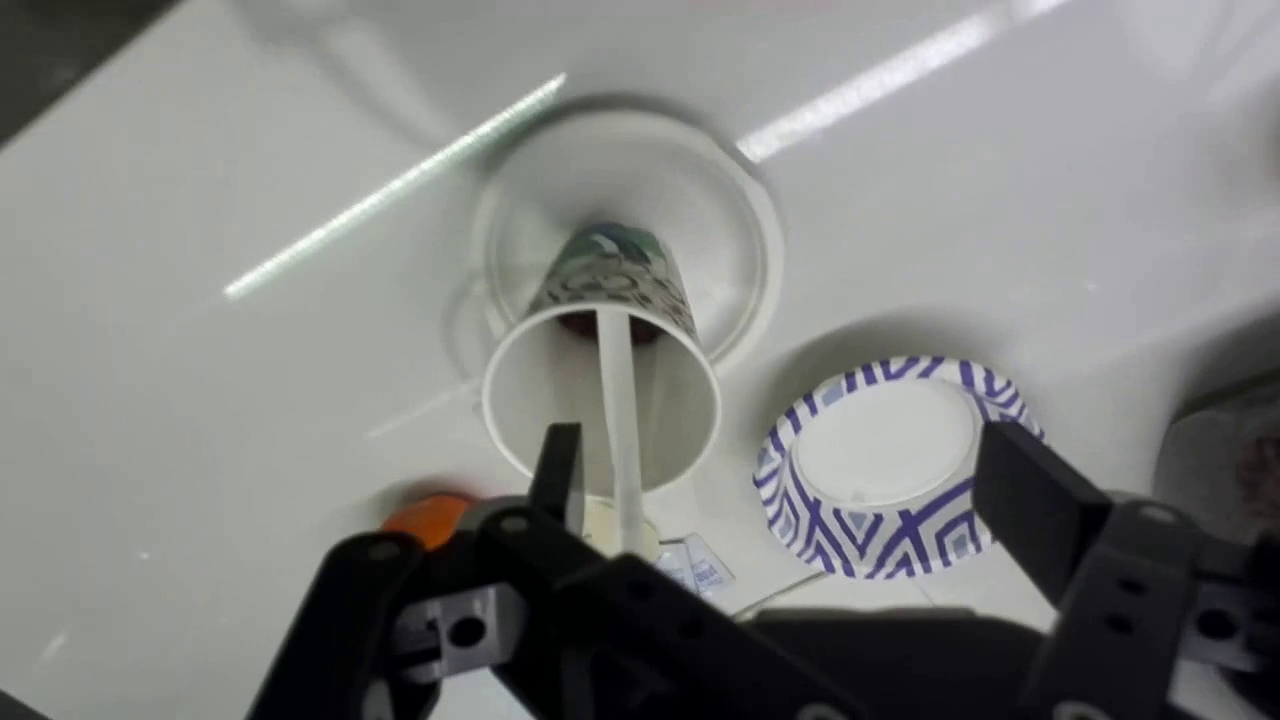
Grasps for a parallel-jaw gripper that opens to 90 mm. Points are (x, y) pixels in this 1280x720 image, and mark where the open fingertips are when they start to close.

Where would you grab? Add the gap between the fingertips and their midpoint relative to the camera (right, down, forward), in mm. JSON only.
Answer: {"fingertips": [[741, 486], [813, 464]], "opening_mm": 43, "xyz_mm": [76, 64, 422]}

